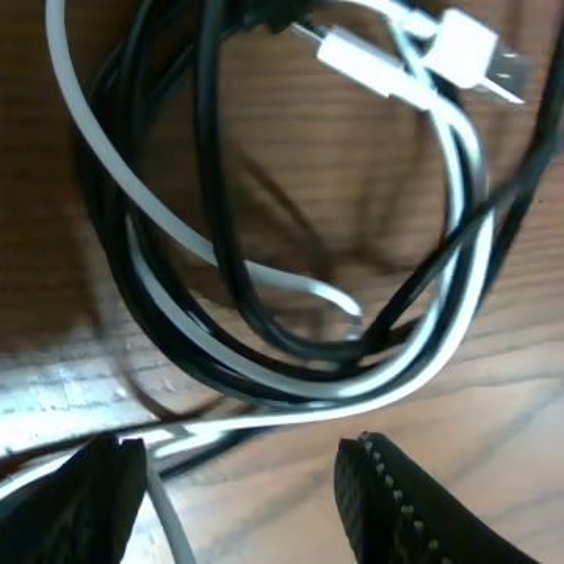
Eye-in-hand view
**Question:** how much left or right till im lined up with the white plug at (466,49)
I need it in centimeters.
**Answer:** About 5.6 cm to the right, I think.

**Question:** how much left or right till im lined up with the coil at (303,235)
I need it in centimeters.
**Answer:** About 1.7 cm to the right, I think.

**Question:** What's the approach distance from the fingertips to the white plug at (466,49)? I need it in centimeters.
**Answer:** Around 6.8 cm to go.

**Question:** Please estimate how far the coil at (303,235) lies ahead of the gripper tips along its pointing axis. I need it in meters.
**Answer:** About 0.056 m, forward only.

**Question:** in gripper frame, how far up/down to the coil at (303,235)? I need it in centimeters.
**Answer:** The gripper should go 2.4 cm up.

